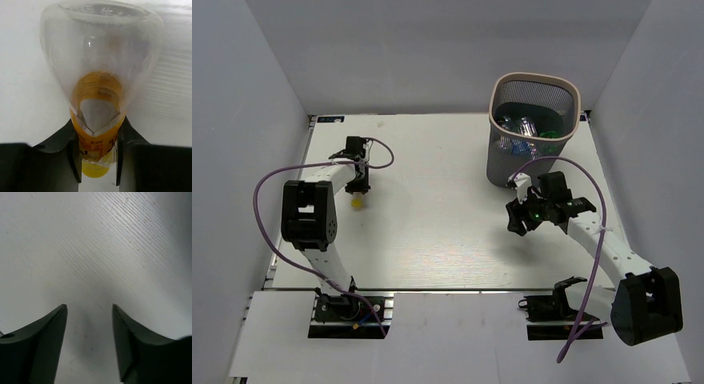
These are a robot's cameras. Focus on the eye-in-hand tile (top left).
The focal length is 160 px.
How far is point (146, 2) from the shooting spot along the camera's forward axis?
4.49 inches

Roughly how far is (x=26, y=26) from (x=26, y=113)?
0.310 feet

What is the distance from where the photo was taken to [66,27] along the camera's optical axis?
0.451 ft

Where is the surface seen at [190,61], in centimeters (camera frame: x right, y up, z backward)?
(7.4, 2.7, -12.3)

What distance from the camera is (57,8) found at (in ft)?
0.433

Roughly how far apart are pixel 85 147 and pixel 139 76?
0.247 ft

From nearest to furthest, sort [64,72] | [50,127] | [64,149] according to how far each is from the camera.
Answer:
[64,149], [64,72], [50,127]

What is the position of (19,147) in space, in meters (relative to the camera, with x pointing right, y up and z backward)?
(-0.017, -0.011, -0.037)

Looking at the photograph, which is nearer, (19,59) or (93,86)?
(93,86)

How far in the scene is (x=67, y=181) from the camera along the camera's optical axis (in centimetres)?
7.1

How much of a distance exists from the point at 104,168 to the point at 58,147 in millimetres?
63

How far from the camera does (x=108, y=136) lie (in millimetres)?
105

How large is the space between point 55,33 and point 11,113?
11.2cm

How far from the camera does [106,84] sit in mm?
105

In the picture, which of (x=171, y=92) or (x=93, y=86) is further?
(x=171, y=92)

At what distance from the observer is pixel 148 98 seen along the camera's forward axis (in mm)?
146

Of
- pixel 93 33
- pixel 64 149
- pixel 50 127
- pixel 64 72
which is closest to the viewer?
pixel 64 149

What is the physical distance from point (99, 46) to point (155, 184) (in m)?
0.124

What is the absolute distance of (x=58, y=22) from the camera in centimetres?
13.8

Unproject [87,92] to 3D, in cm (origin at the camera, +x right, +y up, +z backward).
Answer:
(-0.5, 0.2, -10.4)

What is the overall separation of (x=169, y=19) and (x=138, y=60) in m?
0.037

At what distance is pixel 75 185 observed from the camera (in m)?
0.078

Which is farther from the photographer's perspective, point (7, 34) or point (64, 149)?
point (7, 34)
